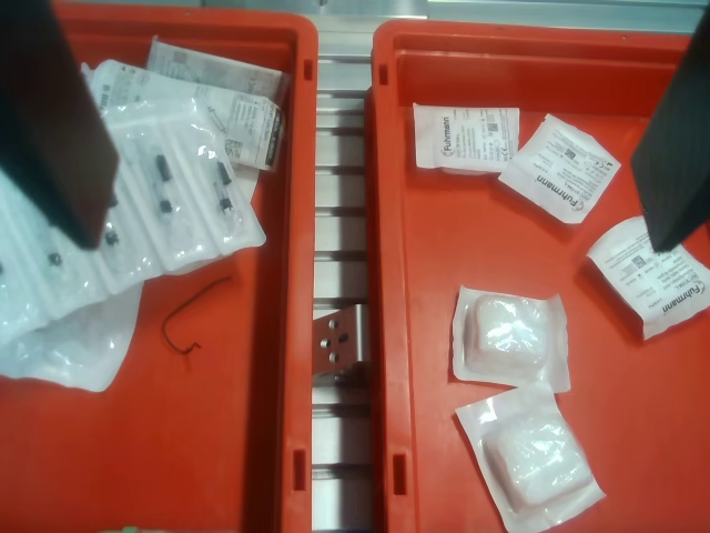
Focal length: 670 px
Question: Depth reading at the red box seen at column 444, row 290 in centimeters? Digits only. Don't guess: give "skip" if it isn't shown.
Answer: 50.6

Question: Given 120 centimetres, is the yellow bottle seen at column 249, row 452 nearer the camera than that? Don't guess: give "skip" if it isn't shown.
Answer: skip

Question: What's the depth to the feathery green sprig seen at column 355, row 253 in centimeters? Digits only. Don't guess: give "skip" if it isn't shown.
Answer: skip

